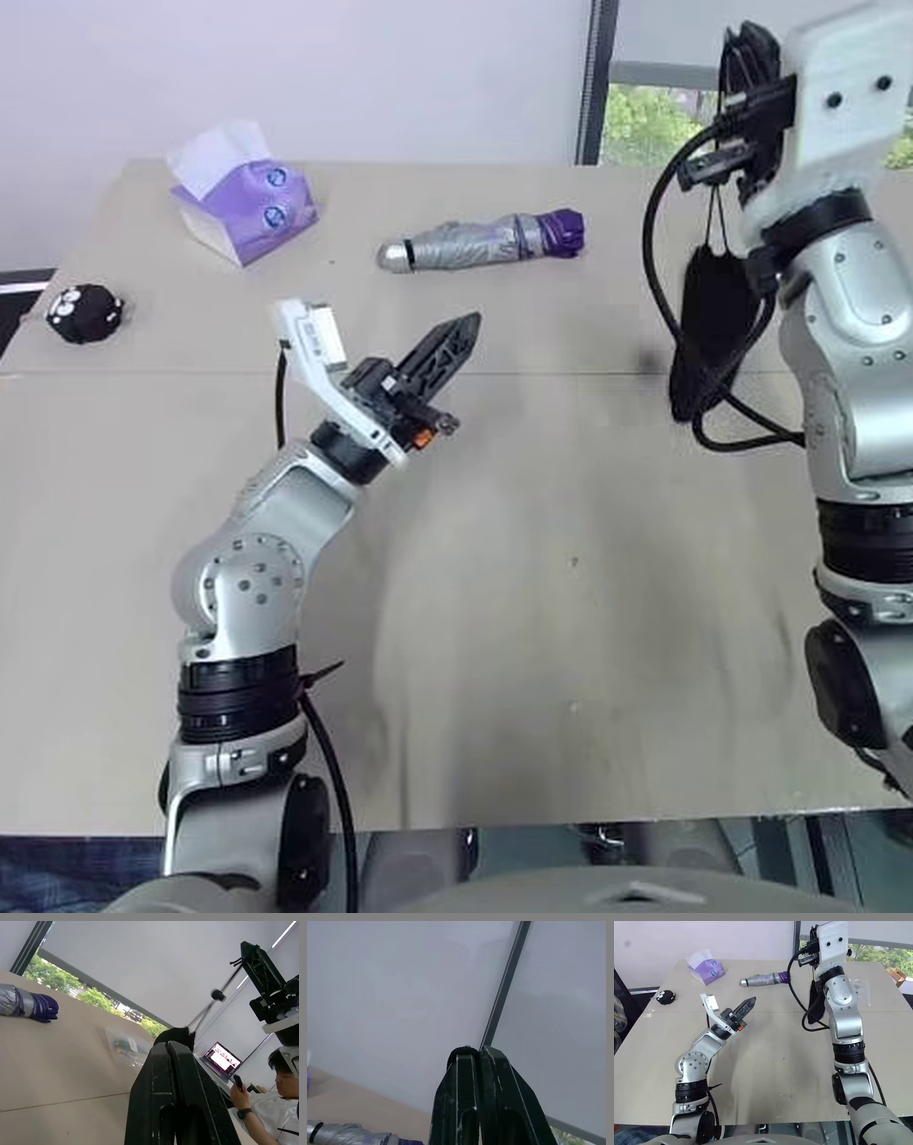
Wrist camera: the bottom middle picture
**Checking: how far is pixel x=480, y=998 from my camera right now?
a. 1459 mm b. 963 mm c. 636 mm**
c

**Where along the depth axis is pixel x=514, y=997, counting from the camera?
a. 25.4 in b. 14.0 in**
a

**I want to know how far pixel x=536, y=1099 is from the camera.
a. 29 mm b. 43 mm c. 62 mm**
c

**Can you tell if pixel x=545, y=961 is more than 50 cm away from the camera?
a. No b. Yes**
b

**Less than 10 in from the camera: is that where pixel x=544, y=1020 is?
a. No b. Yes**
a

